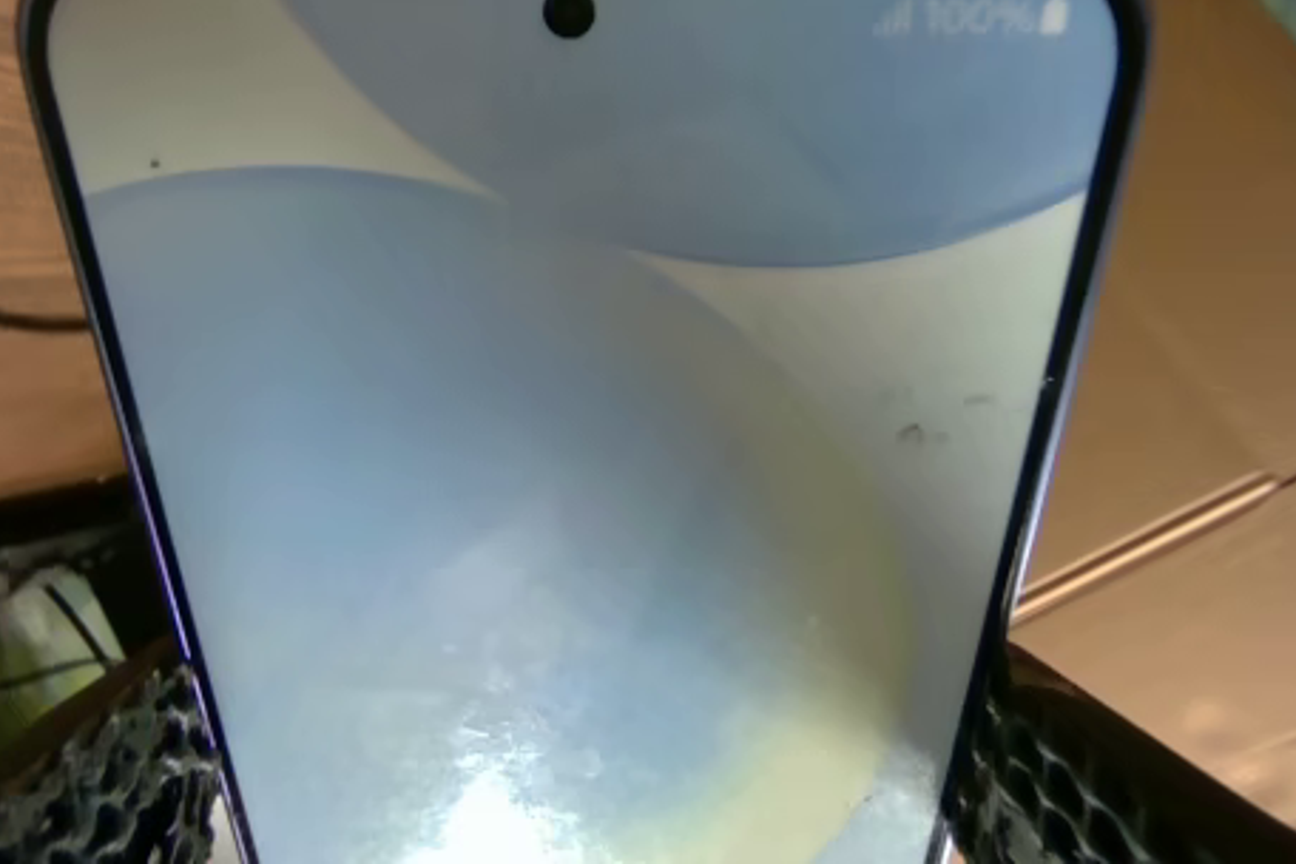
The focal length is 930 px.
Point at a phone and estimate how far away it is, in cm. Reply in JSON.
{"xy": [589, 211], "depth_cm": 6.6}
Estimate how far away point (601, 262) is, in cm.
6.8
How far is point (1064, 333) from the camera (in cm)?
6.8
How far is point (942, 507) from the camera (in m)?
0.07
